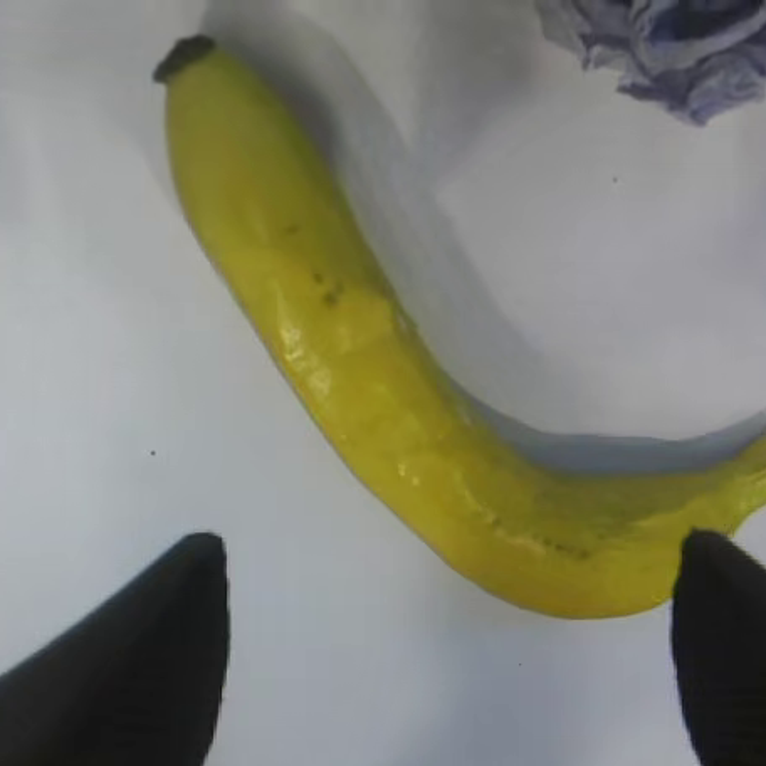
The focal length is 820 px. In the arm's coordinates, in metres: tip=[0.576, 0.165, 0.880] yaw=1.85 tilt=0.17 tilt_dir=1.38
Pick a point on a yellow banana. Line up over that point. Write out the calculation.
Yellow banana: at (577, 546)
Going straight down, the gripper lands at: (401, 385)
Offset right in the image ≈ 0.044 m
Offset up in the image ≈ -0.048 m
Image right, in the arm's axes = (cos(yaw), sin(yaw)) = (cos(1.85), sin(1.85)) = (-0.276, 0.961)
Image up, in the arm's axes = (-sin(yaw), cos(yaw)) = (-0.961, -0.276)
Move = offset right × image right + offset up × image up = 0.044 × (-0.276, 0.961) + (-0.048) × (-0.961, -0.276) = (0.034, 0.056) m
Goal = tip + move = (0.576, 0.165) + (0.034, 0.056) = (0.610, 0.221) m
Length of the move = √(0.034² + 0.056²) = 0.066 m
Lined up before moving (within 0.02 m)? 0.066 ≥ 0.02, so no
